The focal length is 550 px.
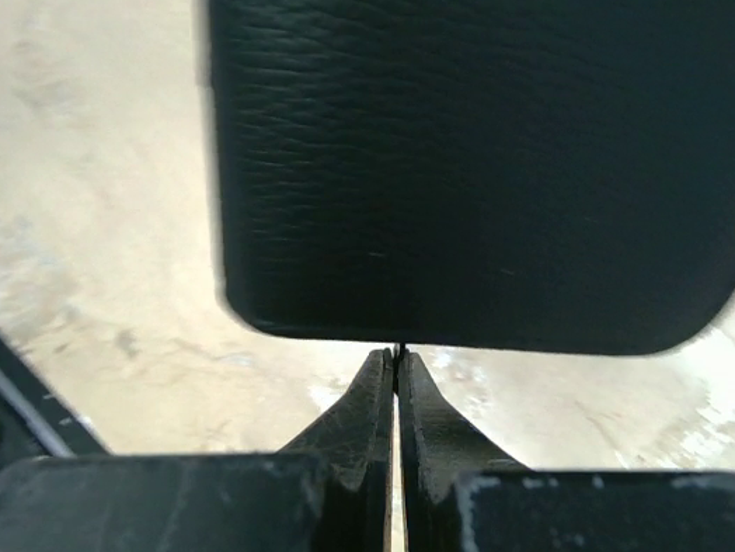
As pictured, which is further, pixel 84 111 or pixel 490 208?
pixel 84 111

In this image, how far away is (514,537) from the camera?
0.098 feet

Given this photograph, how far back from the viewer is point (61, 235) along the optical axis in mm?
434

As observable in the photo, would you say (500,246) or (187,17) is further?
(187,17)

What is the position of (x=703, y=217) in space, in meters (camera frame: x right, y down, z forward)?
(0.065, -0.011, 0.103)

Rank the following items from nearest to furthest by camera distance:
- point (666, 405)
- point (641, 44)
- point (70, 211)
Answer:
1. point (641, 44)
2. point (666, 405)
3. point (70, 211)

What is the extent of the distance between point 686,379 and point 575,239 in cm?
22.6

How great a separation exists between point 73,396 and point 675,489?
1.513 ft

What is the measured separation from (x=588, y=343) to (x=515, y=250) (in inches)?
1.11

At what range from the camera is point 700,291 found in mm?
110

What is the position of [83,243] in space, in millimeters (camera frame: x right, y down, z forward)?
(-212, -24, 426)

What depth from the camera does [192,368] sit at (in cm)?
38.5

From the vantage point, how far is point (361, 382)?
0.383 ft

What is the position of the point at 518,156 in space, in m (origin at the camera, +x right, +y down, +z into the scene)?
(0.027, -0.021, 0.098)

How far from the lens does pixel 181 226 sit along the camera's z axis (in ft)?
1.30

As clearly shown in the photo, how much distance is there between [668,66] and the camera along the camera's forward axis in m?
0.09

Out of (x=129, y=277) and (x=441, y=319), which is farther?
(x=129, y=277)

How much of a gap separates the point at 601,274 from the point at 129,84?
1.340 feet

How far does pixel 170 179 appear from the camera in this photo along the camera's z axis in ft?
1.32

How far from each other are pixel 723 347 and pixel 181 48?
39.9cm

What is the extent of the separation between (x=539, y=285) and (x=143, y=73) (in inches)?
15.58

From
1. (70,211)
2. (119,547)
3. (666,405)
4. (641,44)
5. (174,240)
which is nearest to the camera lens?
(119,547)

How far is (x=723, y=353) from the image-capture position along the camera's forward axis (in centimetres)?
27.5
